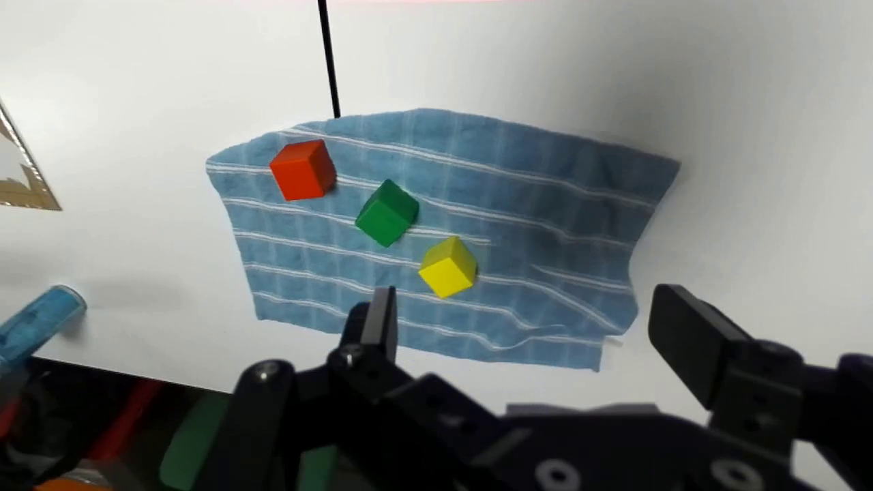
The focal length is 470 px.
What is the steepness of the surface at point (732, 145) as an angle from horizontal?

0°.

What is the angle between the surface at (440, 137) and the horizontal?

4°.

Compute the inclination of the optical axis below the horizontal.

52°.

